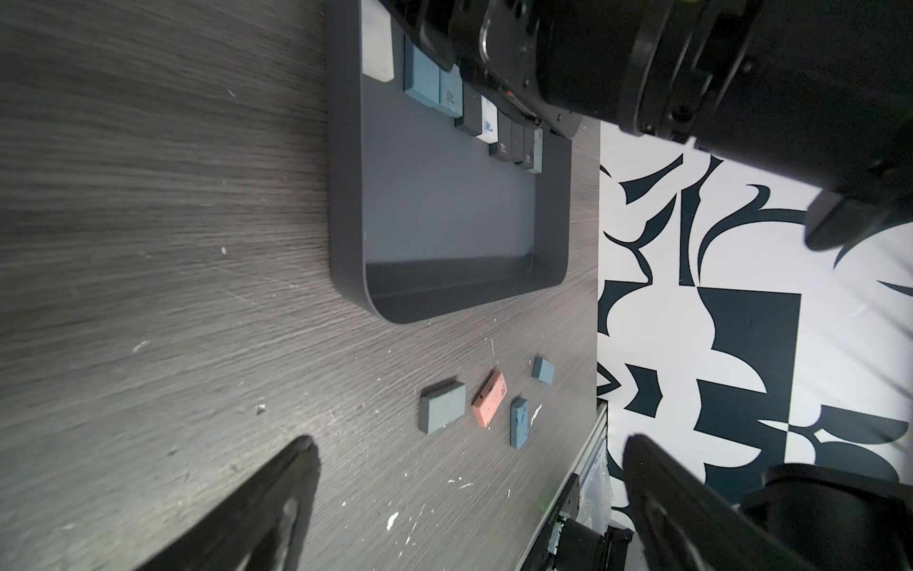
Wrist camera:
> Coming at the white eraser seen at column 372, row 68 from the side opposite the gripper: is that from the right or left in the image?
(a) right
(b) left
(b) left
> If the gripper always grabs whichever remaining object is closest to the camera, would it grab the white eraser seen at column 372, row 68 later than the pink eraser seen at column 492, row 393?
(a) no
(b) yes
(a) no
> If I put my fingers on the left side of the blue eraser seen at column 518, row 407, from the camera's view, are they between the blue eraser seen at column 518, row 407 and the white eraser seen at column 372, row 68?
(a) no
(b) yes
(b) yes
